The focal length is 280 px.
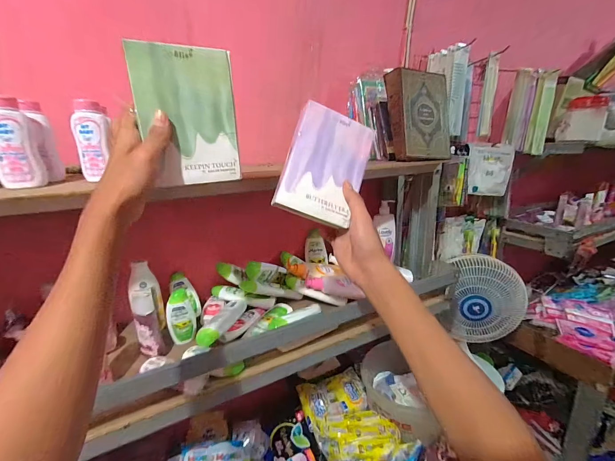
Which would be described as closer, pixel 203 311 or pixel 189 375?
pixel 189 375

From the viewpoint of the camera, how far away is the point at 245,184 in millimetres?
581

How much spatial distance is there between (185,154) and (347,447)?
2.539 ft

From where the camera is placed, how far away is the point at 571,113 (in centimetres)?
95.9

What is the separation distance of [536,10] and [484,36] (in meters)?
0.263

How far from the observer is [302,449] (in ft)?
2.445

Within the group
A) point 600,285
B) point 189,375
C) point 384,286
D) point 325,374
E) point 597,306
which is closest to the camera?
point 384,286

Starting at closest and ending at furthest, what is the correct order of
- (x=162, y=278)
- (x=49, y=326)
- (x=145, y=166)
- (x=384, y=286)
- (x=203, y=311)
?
(x=49, y=326) → (x=145, y=166) → (x=384, y=286) → (x=203, y=311) → (x=162, y=278)

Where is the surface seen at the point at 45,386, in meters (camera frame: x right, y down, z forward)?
(-0.194, 0.115, 0.211)

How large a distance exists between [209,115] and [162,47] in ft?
0.257

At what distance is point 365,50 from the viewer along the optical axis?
827 millimetres

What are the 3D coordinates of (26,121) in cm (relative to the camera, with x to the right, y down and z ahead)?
(-39.0, -15.2, 39.6)

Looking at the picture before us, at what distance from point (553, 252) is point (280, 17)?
48.12 inches

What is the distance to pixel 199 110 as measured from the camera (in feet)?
1.108

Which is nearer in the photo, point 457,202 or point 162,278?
point 162,278

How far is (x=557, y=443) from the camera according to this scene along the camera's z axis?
48.36 inches

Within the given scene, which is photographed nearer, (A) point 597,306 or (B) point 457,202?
(B) point 457,202

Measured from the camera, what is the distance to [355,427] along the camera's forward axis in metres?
0.746

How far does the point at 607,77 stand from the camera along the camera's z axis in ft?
3.874

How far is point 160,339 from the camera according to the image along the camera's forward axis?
57.2cm

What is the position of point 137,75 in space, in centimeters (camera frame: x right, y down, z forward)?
(-18.1, -16.5, 30.2)

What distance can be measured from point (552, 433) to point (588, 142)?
1.222 m

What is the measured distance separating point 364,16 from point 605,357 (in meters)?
1.435
